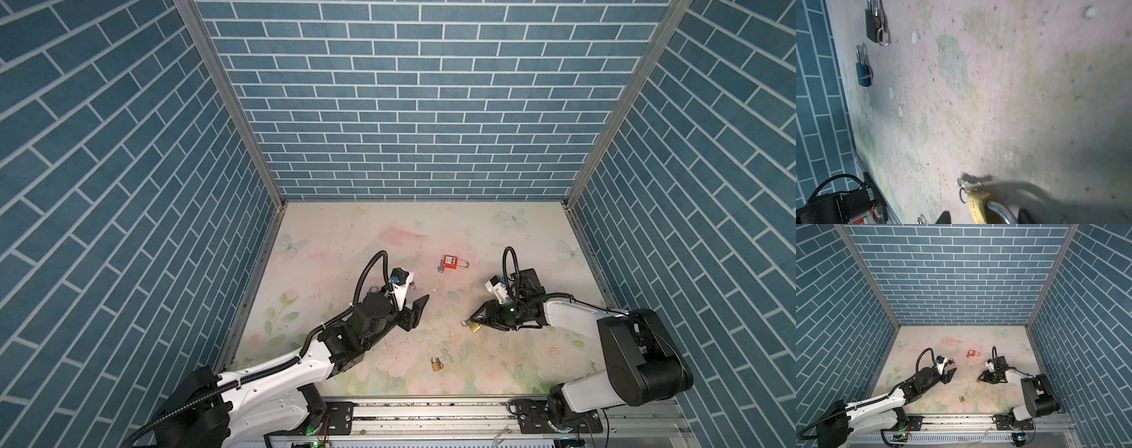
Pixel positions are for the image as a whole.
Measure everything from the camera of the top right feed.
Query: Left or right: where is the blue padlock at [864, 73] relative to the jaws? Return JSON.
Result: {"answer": "left"}
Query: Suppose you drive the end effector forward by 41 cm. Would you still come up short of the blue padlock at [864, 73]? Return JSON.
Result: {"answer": false}
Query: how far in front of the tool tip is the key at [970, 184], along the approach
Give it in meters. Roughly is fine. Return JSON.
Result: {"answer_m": 0.03}
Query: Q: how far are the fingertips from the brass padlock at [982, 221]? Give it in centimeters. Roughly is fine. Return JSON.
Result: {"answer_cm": 1}
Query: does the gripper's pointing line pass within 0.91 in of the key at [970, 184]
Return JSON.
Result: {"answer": true}
